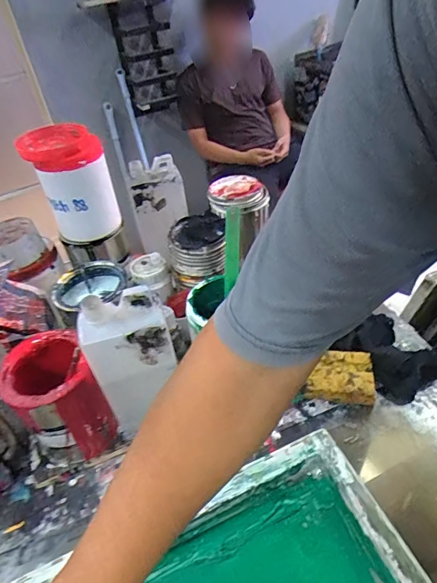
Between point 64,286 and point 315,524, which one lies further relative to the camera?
point 64,286

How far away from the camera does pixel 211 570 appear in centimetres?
42.7

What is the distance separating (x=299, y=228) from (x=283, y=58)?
2.04 m

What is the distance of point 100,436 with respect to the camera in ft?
1.73

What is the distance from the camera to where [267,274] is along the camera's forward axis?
10.46 inches

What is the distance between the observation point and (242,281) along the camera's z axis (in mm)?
283

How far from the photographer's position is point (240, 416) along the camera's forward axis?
0.942ft

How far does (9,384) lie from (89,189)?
0.982 feet

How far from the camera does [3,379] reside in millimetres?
465

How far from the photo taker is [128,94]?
1.71m

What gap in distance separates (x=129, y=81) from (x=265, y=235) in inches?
68.69

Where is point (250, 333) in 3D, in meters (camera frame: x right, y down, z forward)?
(0.022, 0.029, 0.271)

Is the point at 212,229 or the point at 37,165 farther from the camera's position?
the point at 212,229

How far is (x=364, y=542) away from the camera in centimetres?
42.9

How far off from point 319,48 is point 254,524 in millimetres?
2244

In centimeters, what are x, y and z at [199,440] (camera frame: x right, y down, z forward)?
(-1.4, 10.7, 28.3)

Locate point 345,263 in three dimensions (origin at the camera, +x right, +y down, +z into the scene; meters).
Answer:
(0.074, -0.016, 0.229)

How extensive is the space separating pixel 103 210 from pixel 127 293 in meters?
0.27

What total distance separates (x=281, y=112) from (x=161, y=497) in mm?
1928

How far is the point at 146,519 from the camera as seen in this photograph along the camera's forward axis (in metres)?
0.29

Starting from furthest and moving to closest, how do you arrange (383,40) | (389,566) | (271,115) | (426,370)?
1. (271,115)
2. (426,370)
3. (389,566)
4. (383,40)

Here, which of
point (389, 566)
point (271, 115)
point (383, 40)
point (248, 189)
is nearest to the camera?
point (383, 40)

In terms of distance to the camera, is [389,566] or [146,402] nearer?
[389,566]
